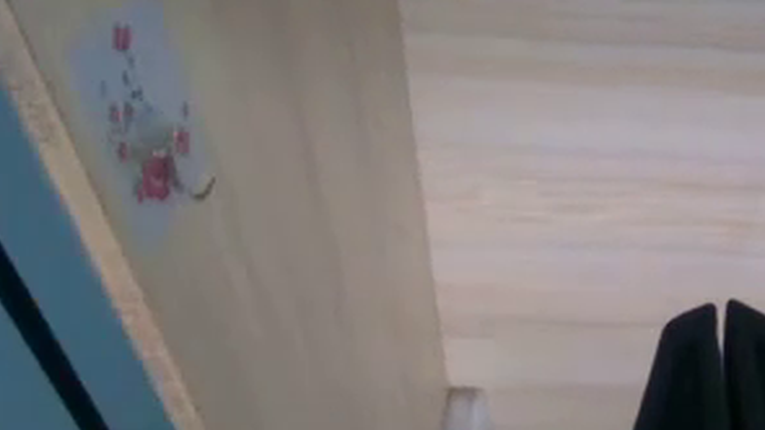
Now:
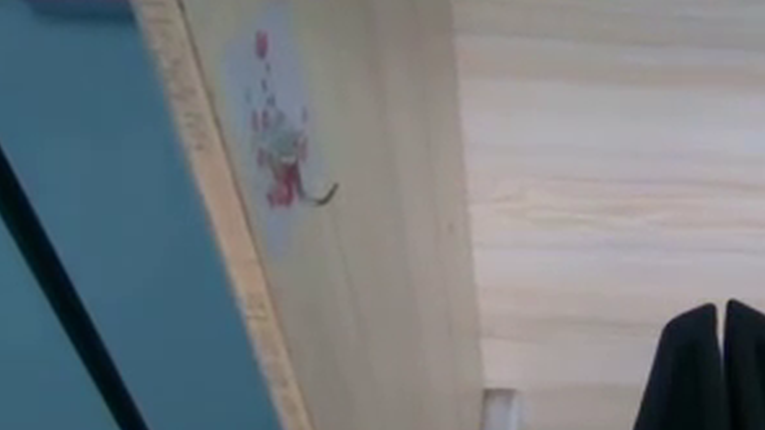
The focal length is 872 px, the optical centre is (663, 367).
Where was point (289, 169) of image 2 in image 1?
[162, 163]
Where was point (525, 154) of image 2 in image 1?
[477, 152]
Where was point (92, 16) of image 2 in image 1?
hidden
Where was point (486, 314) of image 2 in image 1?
[445, 313]
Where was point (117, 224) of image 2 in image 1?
hidden
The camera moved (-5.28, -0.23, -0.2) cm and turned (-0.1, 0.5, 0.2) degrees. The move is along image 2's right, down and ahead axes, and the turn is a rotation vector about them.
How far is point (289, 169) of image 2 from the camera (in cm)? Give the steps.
In image 1: (162, 163)
Lens distortion: small
With the camera's turn undone = (162, 163) rotated by (0.1, -0.5, -0.2) degrees = (151, 162)
Disparity in x = 151 − 289 = -138 px
Pixels from centre = 151 − 663 = -512 px
Depth = (focal length × move right − pixels from centre × move ahead) ÷ disparity = (872 × (-5.28) − (-512) × (-0.2)) ÷ (-138) = (-4604.16 − 102.4) ÷ (-138) = -4706.56 ÷ (-138) = 34.1 cm
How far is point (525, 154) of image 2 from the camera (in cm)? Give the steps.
In image 1: (477, 152)
Lens distortion: small
With the camera's turn undone = (477, 152) rotated by (0.1, -0.5, -0.2) degrees = (468, 151)
Disparity in x = 468 − 525 = -57 px
Pixels from centre = 468 − 663 = -195 px
Depth = (focal length × move right − pixels from centre × move ahead) ÷ disparity = (872 × (-5.28) − (-195) × (-0.2)) ÷ (-57) = (-4604.16 − 39) ÷ (-57) = -4643.16 ÷ (-57) = 81.5 cm
